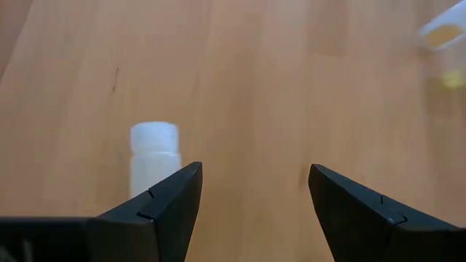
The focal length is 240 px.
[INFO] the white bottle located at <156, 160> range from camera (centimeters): 15.8
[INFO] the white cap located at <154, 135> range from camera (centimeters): 15.8
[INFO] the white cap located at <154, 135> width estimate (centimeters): 2.0
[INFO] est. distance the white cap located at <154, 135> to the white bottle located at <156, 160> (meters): 0.017
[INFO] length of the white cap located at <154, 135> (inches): 1.3
